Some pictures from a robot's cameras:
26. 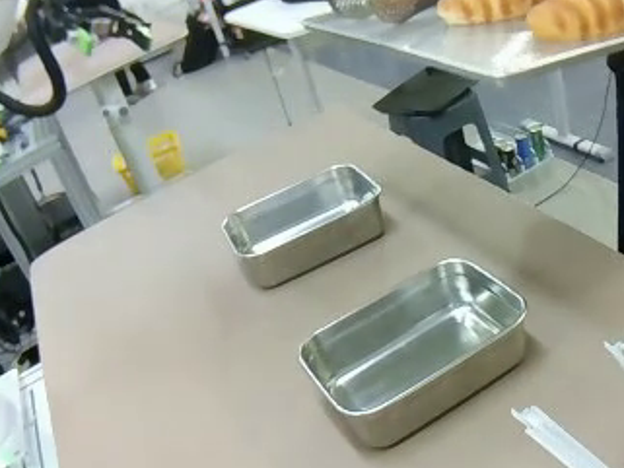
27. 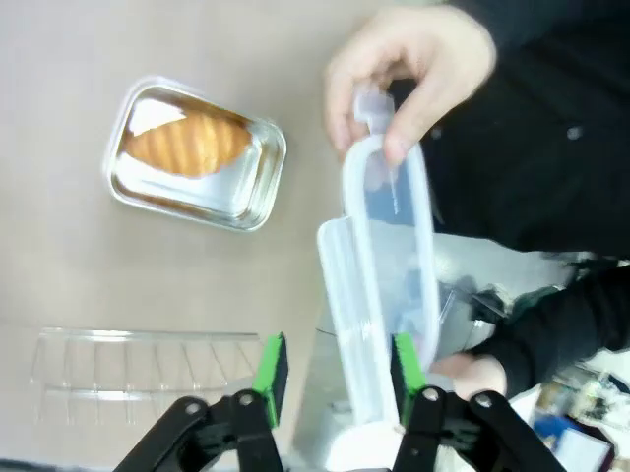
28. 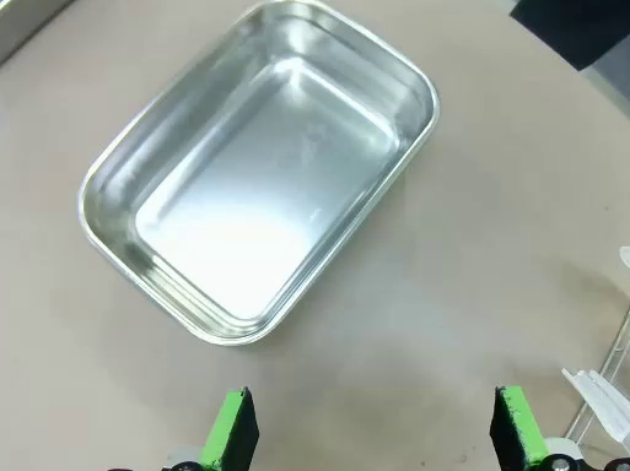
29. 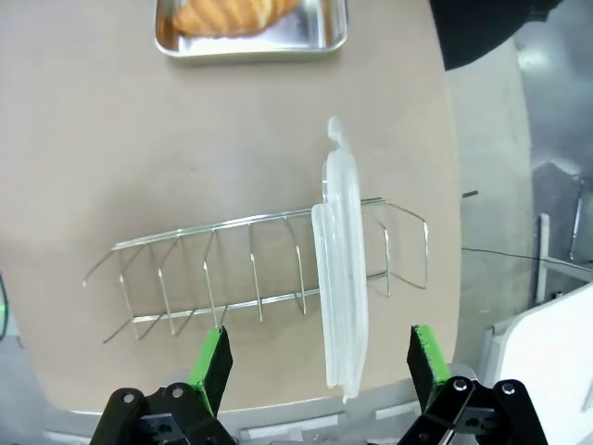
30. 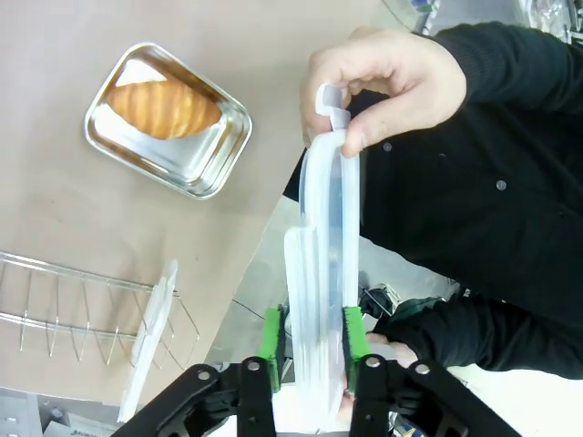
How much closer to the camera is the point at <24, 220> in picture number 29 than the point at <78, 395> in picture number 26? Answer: 45.9 centimetres
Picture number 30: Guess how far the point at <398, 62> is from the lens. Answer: 18.3 centimetres
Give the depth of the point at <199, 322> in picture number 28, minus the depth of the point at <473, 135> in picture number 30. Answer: -14.6 centimetres
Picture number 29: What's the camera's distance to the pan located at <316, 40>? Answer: 32.9 centimetres
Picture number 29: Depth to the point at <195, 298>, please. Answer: 35.2 centimetres
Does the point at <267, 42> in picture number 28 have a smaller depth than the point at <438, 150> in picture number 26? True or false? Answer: True
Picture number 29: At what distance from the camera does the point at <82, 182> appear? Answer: 31.7 centimetres
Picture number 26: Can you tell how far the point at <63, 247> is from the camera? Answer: 112.3 centimetres
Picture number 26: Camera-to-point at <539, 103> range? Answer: 299.1 centimetres
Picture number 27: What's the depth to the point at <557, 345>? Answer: 34.5 centimetres
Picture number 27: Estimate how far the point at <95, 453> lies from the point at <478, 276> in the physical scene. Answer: 229.8 centimetres
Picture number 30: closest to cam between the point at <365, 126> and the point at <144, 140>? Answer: The point at <365, 126>
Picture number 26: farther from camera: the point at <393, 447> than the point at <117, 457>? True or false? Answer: False
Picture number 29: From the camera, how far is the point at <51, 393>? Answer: 34.5 centimetres
